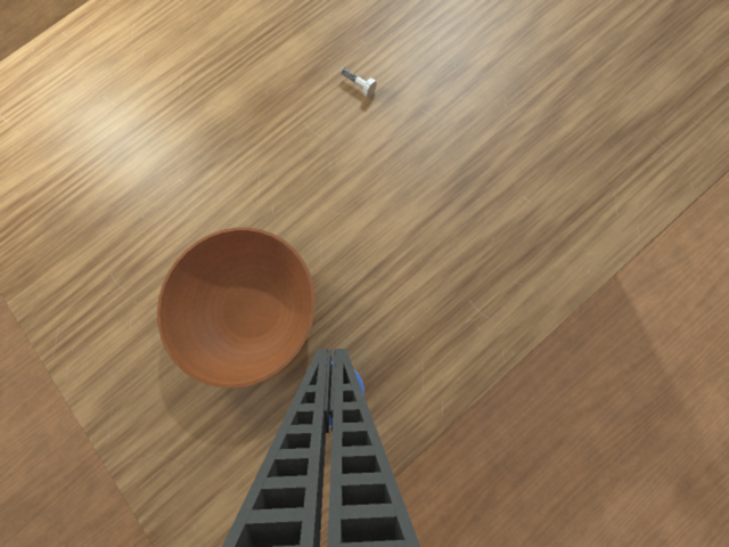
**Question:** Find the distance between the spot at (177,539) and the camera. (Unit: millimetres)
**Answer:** 328 millimetres

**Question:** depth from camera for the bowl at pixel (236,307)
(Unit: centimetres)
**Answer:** 36.5 centimetres

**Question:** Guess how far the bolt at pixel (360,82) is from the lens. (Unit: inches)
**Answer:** 15.8 inches

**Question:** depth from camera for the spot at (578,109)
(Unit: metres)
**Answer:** 0.394 metres

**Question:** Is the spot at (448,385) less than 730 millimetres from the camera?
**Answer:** Yes

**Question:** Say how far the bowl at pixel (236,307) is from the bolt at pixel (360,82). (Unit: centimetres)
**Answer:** 28.6 centimetres

